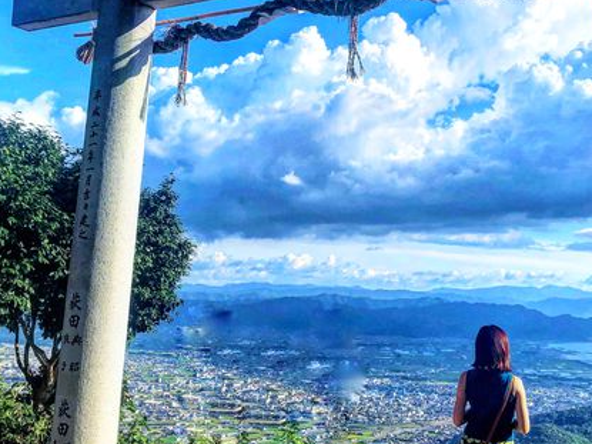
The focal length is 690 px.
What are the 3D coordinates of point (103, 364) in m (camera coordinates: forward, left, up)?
(4.60, 1.24, -0.92)

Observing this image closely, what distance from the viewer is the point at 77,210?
4818 millimetres

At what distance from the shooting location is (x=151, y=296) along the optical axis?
9264mm

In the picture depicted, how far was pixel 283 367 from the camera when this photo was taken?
1308cm

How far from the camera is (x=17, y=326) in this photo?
28.2ft

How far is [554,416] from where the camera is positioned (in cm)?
821

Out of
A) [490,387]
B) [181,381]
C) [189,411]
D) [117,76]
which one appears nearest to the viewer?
[490,387]

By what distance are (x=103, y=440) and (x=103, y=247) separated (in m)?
1.23

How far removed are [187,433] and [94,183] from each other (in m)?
5.30

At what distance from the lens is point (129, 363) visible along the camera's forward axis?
36.3ft

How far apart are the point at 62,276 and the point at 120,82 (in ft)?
12.9

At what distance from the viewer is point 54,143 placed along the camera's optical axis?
9.08m

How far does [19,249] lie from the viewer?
7.85 metres

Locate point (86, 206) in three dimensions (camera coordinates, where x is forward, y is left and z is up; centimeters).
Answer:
(472, 140, 11)

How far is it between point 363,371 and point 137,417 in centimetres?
385

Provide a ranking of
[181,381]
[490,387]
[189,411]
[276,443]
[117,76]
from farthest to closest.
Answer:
[181,381], [189,411], [276,443], [117,76], [490,387]

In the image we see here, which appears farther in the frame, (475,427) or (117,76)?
(117,76)

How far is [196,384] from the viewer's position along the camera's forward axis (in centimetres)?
1247

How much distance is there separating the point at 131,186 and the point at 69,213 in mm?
3902

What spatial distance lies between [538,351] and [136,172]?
8524 mm

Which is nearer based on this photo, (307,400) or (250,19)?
(250,19)

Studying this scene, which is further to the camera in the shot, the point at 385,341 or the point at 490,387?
the point at 385,341

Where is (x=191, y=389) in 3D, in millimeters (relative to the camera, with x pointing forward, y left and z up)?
(12141, 1772, -2857)
